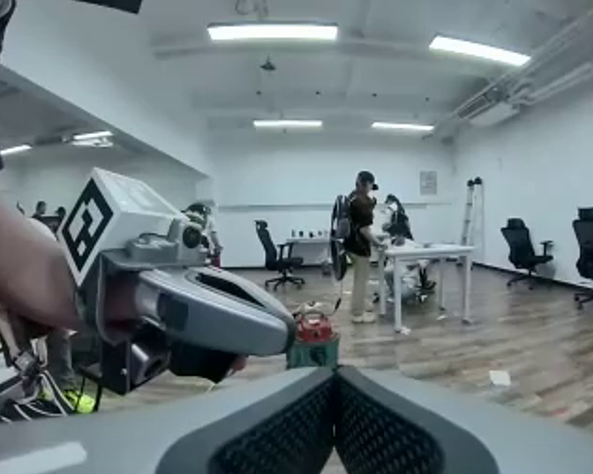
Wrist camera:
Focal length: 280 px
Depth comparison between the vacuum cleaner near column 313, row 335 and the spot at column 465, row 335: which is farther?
spot at column 465, row 335

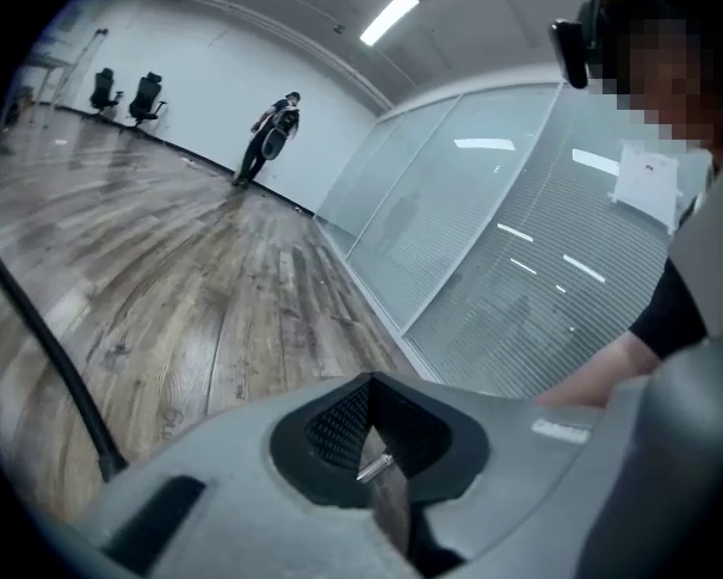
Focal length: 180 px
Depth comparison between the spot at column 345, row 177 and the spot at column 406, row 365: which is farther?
spot at column 345, row 177

